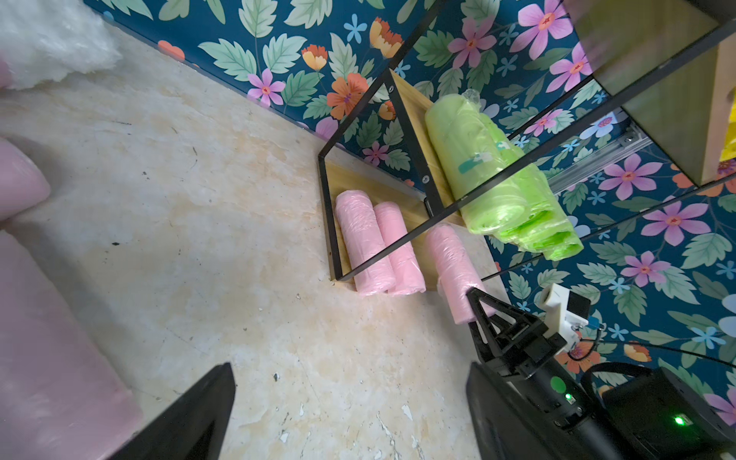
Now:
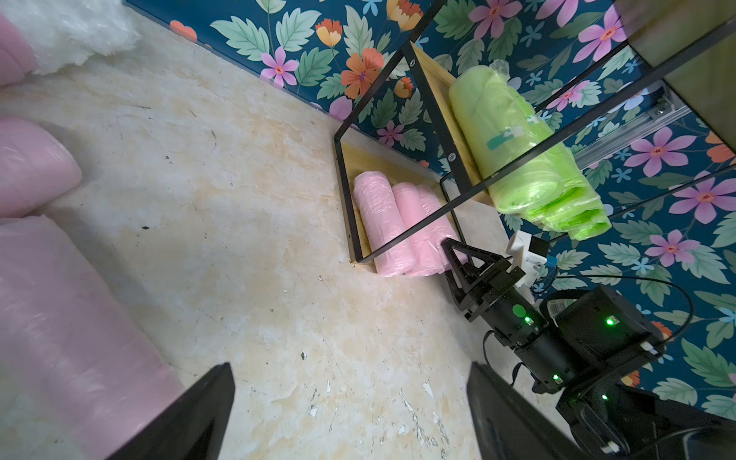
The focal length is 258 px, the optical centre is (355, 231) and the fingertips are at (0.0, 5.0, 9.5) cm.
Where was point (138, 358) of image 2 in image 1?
[95, 381]
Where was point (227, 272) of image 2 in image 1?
[199, 290]
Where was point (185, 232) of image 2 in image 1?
[158, 248]
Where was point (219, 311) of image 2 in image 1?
[188, 331]
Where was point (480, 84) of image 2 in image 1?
[452, 111]
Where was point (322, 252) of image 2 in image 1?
[301, 269]
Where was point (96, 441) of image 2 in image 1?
out of view
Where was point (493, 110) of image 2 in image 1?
[464, 136]
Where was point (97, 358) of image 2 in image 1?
[49, 382]
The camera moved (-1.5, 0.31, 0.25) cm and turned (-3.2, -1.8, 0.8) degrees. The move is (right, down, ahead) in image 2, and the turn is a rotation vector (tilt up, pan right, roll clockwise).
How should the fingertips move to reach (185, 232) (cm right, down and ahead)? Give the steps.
In image 1: (158, 248)
Lens distortion: small
Without the rotation = (158, 248) rotated by (3.2, 1.8, -0.8) degrees = (171, 236)
Disparity in x = 171 - 185 = -14 px
Pixels from centre = 171 - 355 = -184 px
Depth = (focal length * move right - pixels from centre * move ahead) / disparity = (258 * (-1.5) - (-184) * 0.25) / (-14) = (-387 - (-46)) / (-14) = -341 / (-14) = 24.4 cm
Right of the camera = (x - centre x) * depth / focal length = (185 - 355) * 24.4 / 258 = -16.1 cm
Down from the camera = (y - centre y) * depth / focal length = (232 - 231) * 24.4 / 258 = 0.1 cm
From the fingertips = (right, down, depth) - fingertips = (-16.1, 0.1, 24.4) - (0.0, 5.0, 9.5) = (-16.1, -4.9, 14.9) cm
Between the fingers? no
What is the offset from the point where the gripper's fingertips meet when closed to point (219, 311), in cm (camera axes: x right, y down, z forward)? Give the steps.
In image 1: (188, 331)
Lens distortion: small
Without the rotation = (188, 331) rotated by (3.2, 1.8, -0.8) degrees = (204, 315)
Disparity in x = 204 - 219 = -15 px
Pixels from centre = 204 - 355 = -151 px
Depth = (focal length * move right - pixels from centre * move ahead) / disparity = (258 * (-1.5) - (-151) * 0.25) / (-15) = (-387 - (-37.75)) / (-15) = -349.25 / (-15) = 23.3 cm
Right of the camera ~ -12.3 cm
Down from the camera ~ 6.8 cm
From the fingertips = (right, down, depth) - fingertips = (-12.3, 6.8, 23.3) - (0.0, 5.0, 9.5) = (-12.3, 1.8, 13.8) cm
Between the fingers? no
